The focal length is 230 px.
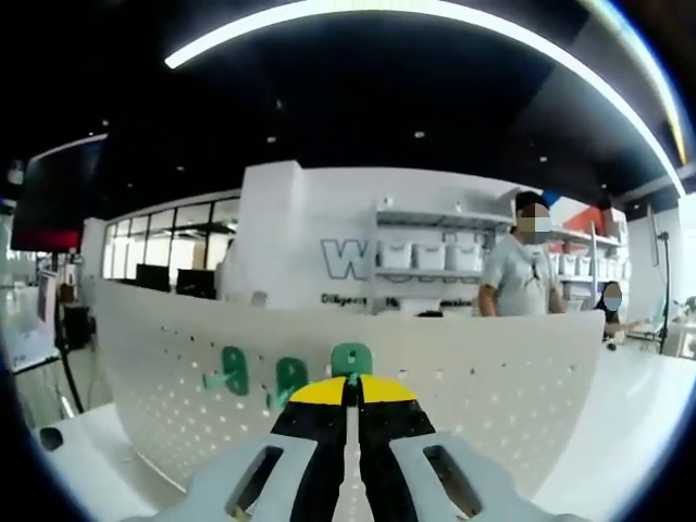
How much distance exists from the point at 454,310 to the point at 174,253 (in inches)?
187.46

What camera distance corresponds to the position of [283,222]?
2.534m

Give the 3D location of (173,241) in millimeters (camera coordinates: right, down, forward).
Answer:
(-3495, -535, 3498)

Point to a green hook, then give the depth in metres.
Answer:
(350, 359), 0.130 metres

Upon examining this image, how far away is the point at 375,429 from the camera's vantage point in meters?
0.061

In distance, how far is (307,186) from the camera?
9.204ft

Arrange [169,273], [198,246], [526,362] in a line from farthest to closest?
[198,246]
[169,273]
[526,362]

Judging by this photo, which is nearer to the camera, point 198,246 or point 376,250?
point 376,250

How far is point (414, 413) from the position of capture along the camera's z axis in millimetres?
68

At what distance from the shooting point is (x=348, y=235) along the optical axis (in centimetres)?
270.9

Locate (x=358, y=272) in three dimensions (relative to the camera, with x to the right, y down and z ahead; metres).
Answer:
(0.071, 0.037, 2.674)

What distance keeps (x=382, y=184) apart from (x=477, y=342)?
2.782m

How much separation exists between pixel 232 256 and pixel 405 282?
2.007 metres

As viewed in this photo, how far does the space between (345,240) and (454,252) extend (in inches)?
50.07

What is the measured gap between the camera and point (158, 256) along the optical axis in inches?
137.50

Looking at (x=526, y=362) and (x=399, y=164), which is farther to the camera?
(x=399, y=164)

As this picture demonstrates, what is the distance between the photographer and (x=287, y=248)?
2541mm

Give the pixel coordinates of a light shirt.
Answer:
[520,285]

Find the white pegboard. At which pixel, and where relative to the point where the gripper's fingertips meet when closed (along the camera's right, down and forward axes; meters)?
[479,370], offset (0.080, 0.018, 0.009)

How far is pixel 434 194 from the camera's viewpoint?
2592 millimetres
